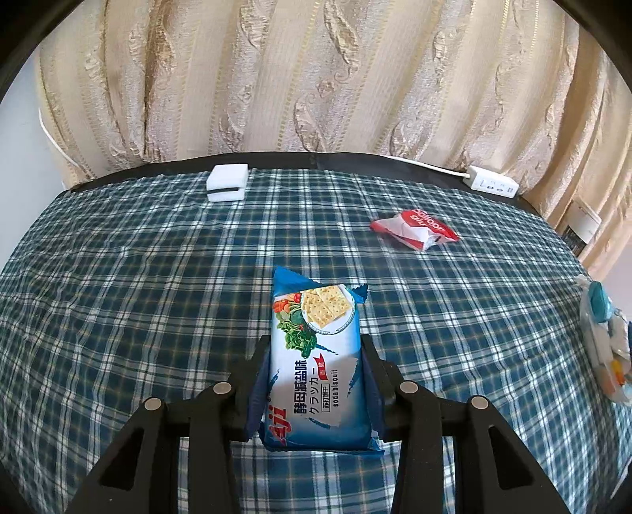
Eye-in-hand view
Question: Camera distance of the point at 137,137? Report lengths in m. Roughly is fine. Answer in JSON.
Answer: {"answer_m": 0.27}

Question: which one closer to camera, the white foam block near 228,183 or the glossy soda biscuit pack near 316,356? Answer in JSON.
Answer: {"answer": "glossy soda biscuit pack"}

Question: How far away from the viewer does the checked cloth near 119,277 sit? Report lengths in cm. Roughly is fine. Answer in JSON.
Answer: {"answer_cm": 17}

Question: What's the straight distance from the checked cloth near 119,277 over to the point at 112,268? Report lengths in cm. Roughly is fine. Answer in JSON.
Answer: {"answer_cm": 2}

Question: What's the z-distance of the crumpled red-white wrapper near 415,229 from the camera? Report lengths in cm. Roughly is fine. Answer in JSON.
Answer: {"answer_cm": 22}

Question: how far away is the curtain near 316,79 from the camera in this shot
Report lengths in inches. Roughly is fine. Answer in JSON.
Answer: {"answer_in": 11}

